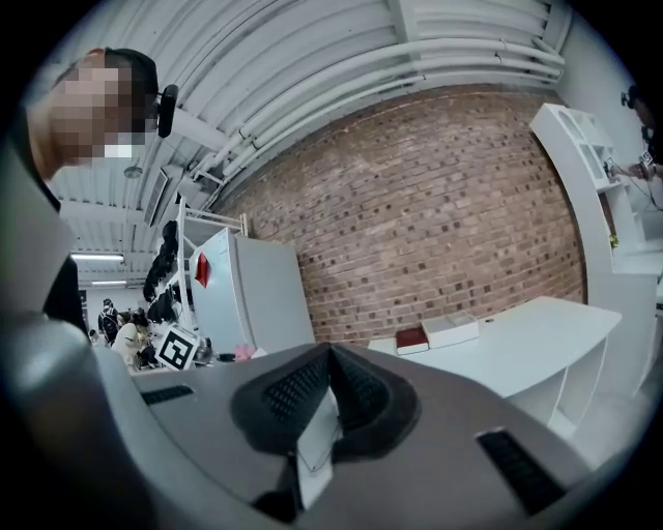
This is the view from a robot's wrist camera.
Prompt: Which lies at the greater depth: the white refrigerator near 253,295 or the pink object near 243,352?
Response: white refrigerator

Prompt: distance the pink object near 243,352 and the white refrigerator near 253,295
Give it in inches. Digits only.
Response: 17.8

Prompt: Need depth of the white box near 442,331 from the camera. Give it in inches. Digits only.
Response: 24.0

